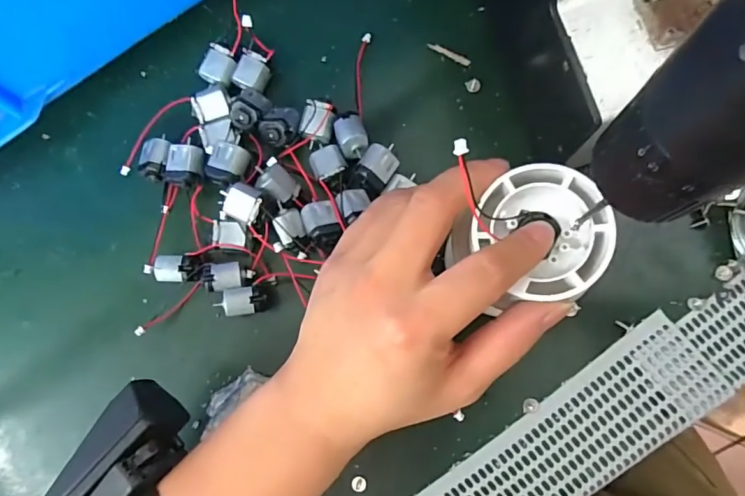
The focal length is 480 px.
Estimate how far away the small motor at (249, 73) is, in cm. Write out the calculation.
Opposite edges: (257, 53), (242, 89)
True span ≈ 2.4 cm
Apparent span = √((257 − 242)² + (89 − 53)²) = 39 px
Distance from the camera = focal length × true span ÷ apparent span = 480 × 2.4 ÷ 39 = 29.5 cm
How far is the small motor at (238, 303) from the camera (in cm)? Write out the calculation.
Opposite edges: (216, 304), (267, 299)
True span ≈ 3.0 cm
Apparent span = √((267 − 216)² + (304 − 299)²) = 51 px
Distance from the camera = focal length × true span ÷ apparent span = 480 × 3.0 ÷ 51 = 28.2 cm
